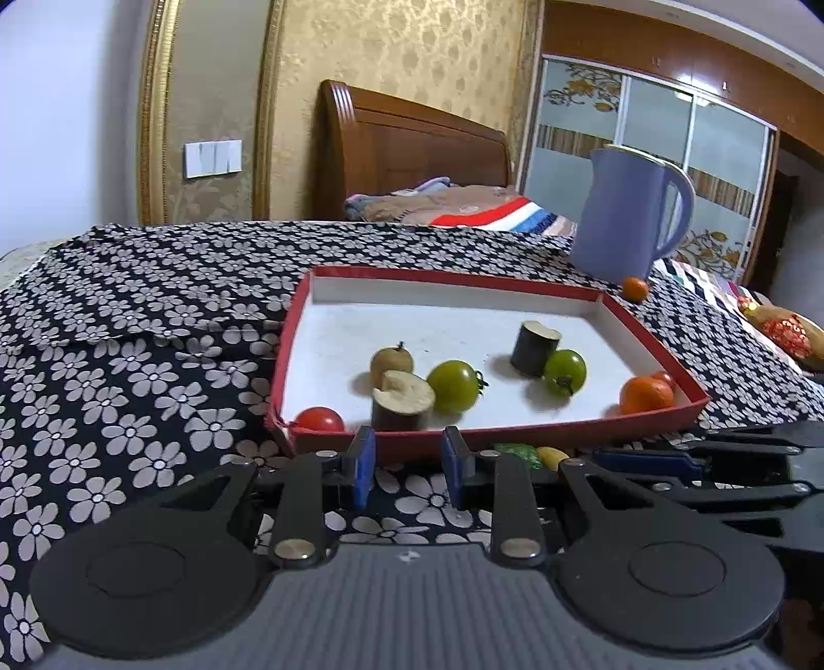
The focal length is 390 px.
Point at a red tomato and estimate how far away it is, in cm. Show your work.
Position in the image: (321, 419)
Edges: (294, 418), (343, 420)
Size in the image = sqrt((343 - 294)^2 + (420 - 418)^2) = 49 px
Actual size: about 2.6 cm
Distance from the camera = focal length * actual size / size in the image = 390 * 2.6 / 49 = 20.7 cm
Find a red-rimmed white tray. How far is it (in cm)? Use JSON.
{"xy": [546, 291], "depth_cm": 38.6}
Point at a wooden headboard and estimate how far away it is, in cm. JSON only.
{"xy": [412, 150], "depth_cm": 149.7}
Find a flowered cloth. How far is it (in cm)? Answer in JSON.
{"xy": [129, 361], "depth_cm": 24.3}
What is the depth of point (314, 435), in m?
0.18
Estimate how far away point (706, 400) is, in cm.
24.4
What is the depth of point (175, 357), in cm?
25.8
